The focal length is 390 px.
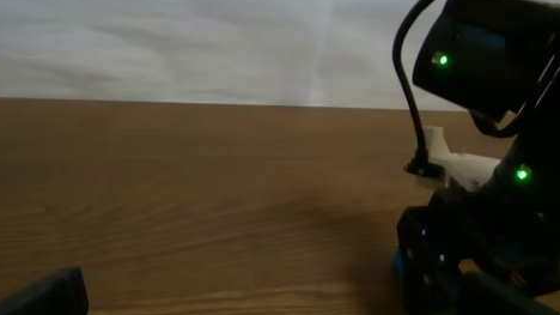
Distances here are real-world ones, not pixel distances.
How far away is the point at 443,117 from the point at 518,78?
0.56 meters

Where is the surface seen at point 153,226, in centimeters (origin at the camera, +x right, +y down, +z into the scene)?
(-12.0, 6.6, 36.6)

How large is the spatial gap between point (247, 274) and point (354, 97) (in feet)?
1.49

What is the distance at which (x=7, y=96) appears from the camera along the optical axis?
1.816ft

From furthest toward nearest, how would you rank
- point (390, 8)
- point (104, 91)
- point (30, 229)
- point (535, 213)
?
1. point (390, 8)
2. point (104, 91)
3. point (30, 229)
4. point (535, 213)

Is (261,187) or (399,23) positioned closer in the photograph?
(261,187)

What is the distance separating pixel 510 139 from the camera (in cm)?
69.5

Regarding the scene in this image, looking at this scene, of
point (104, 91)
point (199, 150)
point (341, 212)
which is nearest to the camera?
point (341, 212)

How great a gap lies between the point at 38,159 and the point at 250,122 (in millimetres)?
289

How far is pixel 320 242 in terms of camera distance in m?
0.38

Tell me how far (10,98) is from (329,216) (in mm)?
487

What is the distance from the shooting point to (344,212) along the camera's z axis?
0.43 metres

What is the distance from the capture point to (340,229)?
0.41m

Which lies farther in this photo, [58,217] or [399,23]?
[399,23]

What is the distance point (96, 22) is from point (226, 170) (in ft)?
0.95

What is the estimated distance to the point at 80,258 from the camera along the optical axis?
0.32 metres

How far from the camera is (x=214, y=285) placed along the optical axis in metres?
0.32

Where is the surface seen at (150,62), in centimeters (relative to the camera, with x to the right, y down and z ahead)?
(-19.8, -14.4, 58.2)

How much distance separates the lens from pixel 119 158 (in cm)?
45.8

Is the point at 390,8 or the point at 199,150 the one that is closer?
the point at 199,150

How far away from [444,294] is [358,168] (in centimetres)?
28.7

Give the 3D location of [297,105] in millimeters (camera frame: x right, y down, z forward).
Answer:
(30, -90, 683)

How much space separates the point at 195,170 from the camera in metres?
0.46
